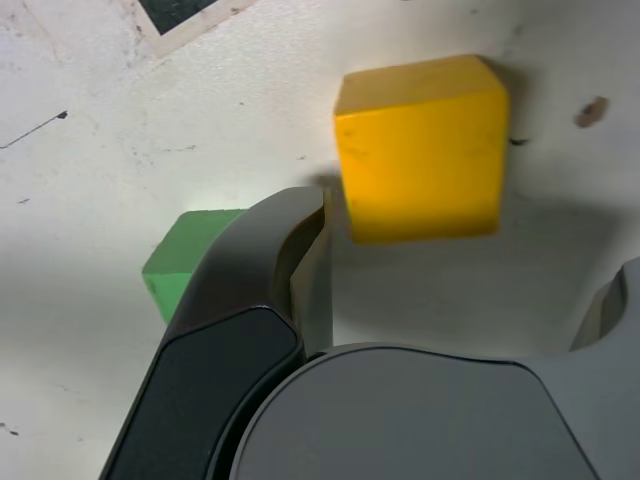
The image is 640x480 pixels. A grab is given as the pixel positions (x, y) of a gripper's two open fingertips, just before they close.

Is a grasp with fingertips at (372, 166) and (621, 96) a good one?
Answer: No

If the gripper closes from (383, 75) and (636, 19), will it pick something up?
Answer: No

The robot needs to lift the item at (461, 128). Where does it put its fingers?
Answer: [[314, 152], [520, 123]]

